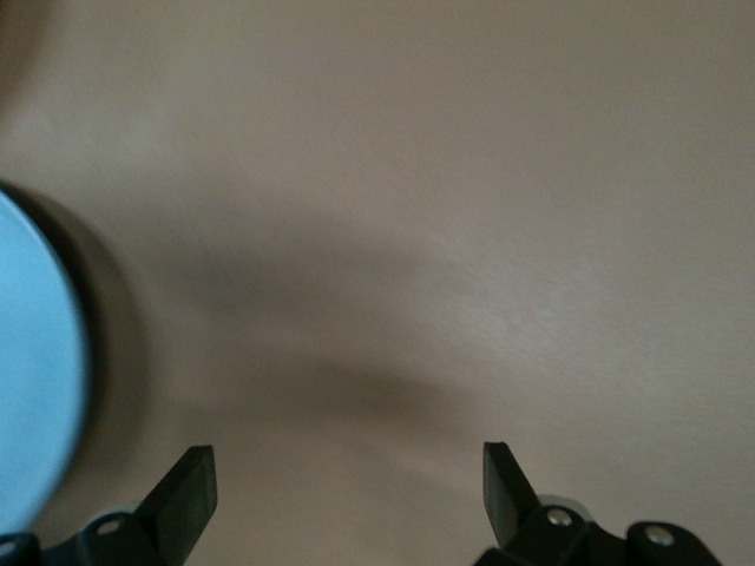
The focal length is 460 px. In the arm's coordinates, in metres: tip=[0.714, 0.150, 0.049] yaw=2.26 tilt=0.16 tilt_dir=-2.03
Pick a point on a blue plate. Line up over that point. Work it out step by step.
Blue plate: pixel (35, 377)
Where the gripper would land: (363, 412)
Error right in the image ≈ -0.159 m
Error up in the image ≈ 0.017 m
Image right, in the arm's axes = (cos(yaw), sin(yaw)) = (cos(2.26), sin(2.26)) = (-0.636, 0.772)
Image up, in the arm's axes = (-sin(yaw), cos(yaw)) = (-0.772, -0.636)
Move = error right × image right + error up × image up = -0.159 × (-0.636, 0.772) + 0.017 × (-0.772, -0.636) = (0.088, -0.134) m
New position = tip + move = (0.714, 0.150) + (0.088, -0.134) = (0.802, 0.016) m
Distance to move = √(0.088² + (-0.134)²) = 0.160 m
Lined up before the move (within 0.02 m)? 0.160 ≥ 0.02, so no
